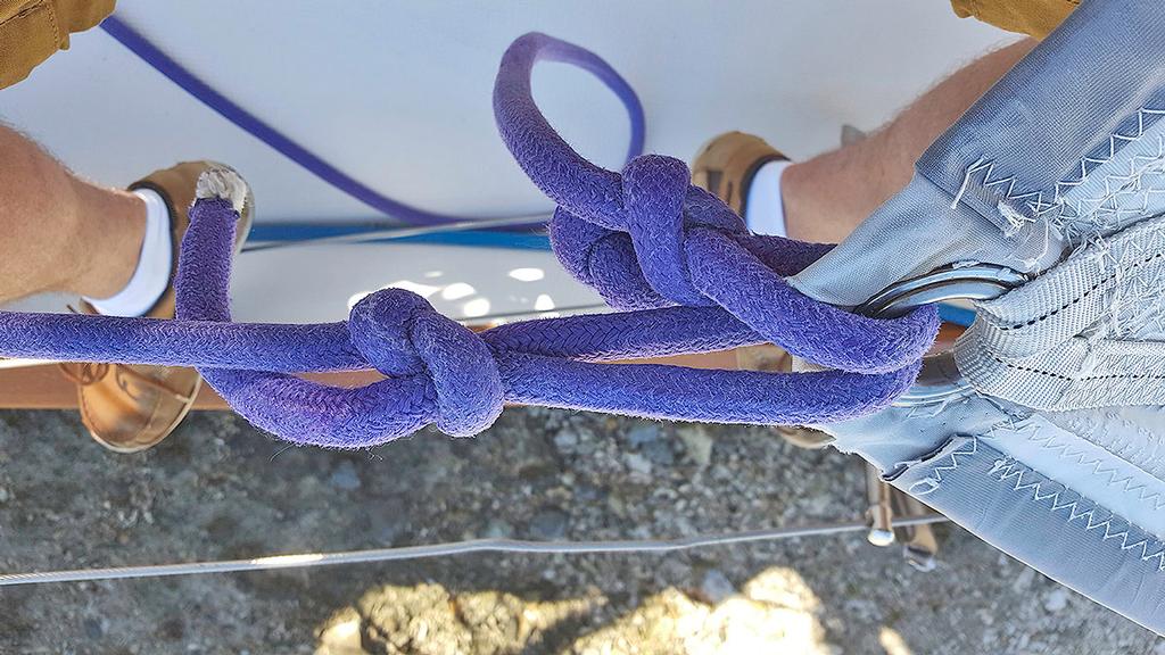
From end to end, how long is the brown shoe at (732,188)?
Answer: ~278 mm
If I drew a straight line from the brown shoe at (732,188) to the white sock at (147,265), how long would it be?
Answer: ~504 mm
